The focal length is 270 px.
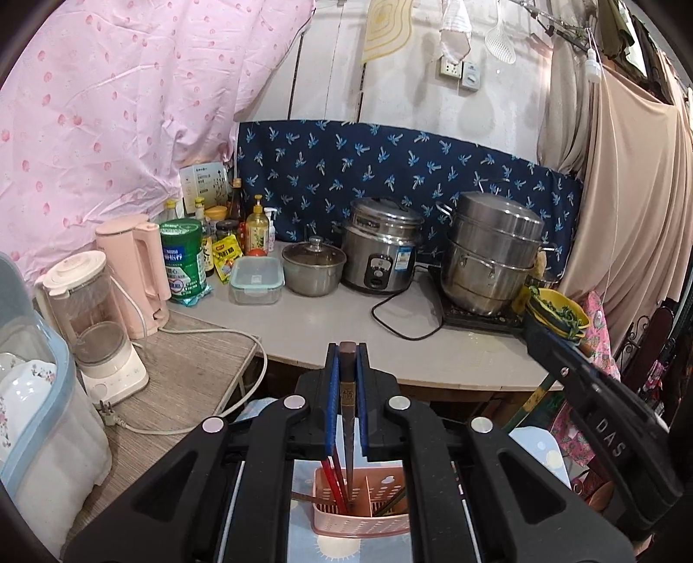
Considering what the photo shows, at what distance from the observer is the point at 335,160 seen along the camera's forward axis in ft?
3.004

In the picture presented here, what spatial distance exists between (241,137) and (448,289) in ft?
3.158

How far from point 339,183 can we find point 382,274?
16.47 inches

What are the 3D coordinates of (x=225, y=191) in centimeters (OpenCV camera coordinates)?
(-48.7, -35.6, 93.7)

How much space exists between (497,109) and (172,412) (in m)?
1.409

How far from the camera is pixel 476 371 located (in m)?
0.564

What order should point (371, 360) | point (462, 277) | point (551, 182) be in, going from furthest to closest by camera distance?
point (551, 182) > point (462, 277) > point (371, 360)

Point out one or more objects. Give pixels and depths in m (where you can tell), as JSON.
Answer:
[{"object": "counter", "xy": [329, 321], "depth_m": 0.680}, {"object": "dish bin", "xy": [54, 462]}, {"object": "dark brown chopstick", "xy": [347, 416], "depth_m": 0.116}, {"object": "pink utensil basket", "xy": [361, 518]}, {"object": "rice cooker", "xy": [378, 247], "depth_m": 0.742}]

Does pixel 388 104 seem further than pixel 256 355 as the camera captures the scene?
Yes

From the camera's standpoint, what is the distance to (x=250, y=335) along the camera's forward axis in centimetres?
53.4

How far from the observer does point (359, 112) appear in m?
0.912

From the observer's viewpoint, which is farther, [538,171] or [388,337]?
[538,171]

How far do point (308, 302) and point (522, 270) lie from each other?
24.11 inches

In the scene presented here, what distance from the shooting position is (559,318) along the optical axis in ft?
1.825

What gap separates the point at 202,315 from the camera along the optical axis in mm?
606

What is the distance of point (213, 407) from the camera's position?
0.362 metres

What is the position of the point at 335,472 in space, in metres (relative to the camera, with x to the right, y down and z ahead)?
(-0.013, 0.208, 0.235)

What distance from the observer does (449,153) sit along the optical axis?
0.842 m
